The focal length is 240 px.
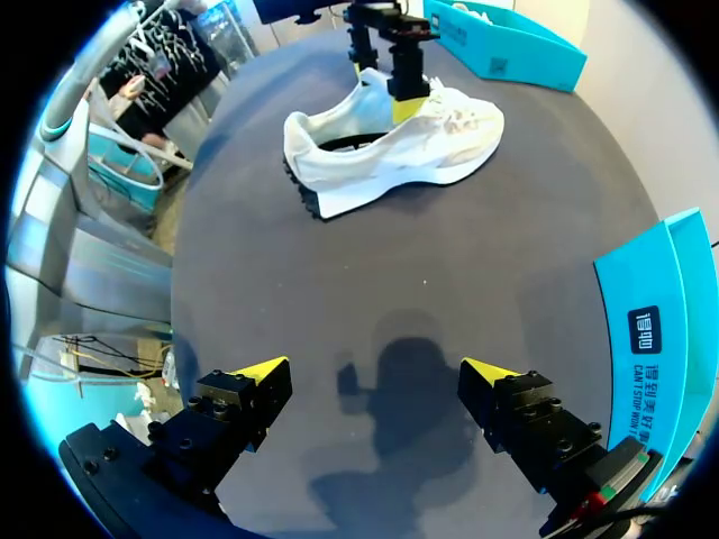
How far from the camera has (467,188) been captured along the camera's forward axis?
0.867ft

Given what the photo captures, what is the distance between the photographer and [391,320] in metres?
0.24

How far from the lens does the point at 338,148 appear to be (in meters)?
0.25

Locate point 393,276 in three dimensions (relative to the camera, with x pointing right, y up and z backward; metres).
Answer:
(0.020, -0.001, -0.251)

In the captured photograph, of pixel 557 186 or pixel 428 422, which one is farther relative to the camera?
pixel 557 186

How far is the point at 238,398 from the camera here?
0.06 metres

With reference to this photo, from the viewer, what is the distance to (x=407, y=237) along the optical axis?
0.26 metres

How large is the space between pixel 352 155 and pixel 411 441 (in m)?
0.30

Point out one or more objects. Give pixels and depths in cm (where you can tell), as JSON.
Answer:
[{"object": "blue box wall", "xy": [657, 338]}, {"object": "shoe", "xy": [393, 135], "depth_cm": 19.3}]

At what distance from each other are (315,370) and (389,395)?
0.277 feet

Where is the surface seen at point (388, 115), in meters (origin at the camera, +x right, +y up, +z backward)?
(0.015, 0.192, -0.234)

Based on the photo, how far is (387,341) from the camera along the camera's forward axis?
0.24 meters

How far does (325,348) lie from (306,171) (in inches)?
7.26

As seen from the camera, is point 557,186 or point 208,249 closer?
point 557,186

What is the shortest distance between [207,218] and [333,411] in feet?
1.15

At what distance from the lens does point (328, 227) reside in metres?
0.28

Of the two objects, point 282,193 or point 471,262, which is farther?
point 282,193

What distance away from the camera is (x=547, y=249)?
0.764ft
